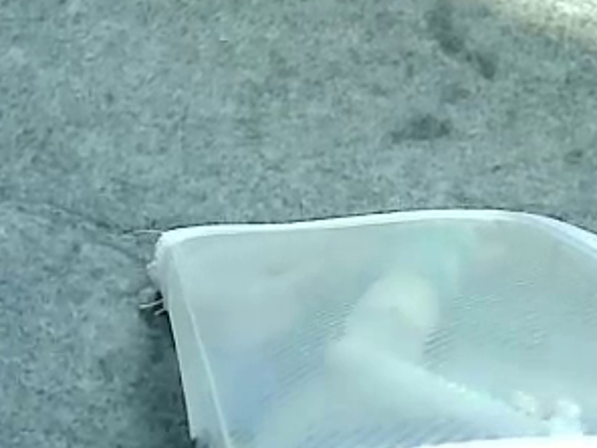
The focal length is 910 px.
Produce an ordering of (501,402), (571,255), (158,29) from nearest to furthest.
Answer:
(501,402) < (571,255) < (158,29)

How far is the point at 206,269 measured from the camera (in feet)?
0.920

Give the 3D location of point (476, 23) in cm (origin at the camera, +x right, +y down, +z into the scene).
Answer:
(6.4, -7.2, 34.3)

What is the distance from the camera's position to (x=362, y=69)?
0.330m

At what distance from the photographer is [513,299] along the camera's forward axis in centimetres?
27.9

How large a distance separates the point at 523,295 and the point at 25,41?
0.190m

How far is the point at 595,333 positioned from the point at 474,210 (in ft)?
0.192

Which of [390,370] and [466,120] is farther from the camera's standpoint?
[466,120]

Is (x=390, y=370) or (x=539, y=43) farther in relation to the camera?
(x=539, y=43)

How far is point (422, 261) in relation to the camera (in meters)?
0.288

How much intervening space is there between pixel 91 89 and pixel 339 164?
3.50 inches

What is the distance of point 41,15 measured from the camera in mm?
330

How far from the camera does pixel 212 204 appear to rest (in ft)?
0.989

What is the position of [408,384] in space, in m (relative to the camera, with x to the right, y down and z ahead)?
(0.031, 0.046, 0.257)

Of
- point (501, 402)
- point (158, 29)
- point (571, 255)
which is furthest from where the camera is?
point (158, 29)

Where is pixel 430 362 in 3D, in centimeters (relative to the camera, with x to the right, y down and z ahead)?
(3.9, 4.0, 26.4)

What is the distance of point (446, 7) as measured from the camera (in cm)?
34.6

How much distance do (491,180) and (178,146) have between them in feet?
0.348

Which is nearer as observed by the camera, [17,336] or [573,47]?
[17,336]

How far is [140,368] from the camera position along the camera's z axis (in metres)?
0.274

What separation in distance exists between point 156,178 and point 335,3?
0.096 meters

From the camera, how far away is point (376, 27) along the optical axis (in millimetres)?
339

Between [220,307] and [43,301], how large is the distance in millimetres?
58
